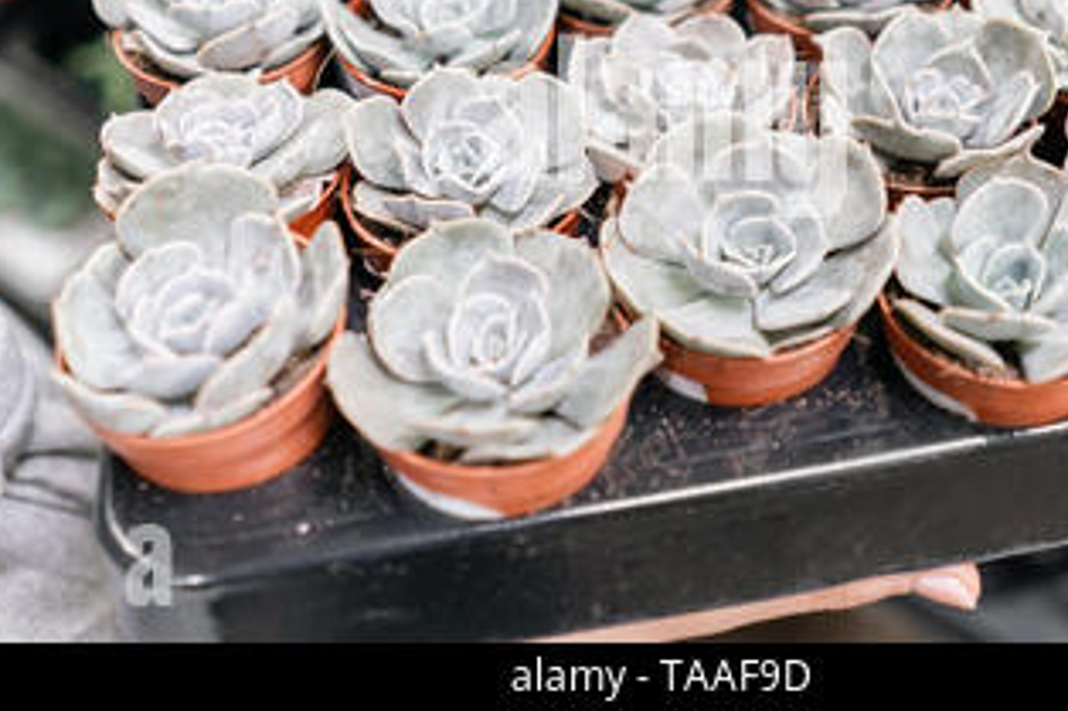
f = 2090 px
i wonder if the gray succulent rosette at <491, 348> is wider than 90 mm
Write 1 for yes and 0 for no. 0
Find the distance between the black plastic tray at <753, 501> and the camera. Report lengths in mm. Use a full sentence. From the lens, the black plastic tray at <753, 501> is about 475 mm away.
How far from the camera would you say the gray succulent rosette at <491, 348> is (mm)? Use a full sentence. The image puts the gray succulent rosette at <491, 348> at a depth of 458 mm.
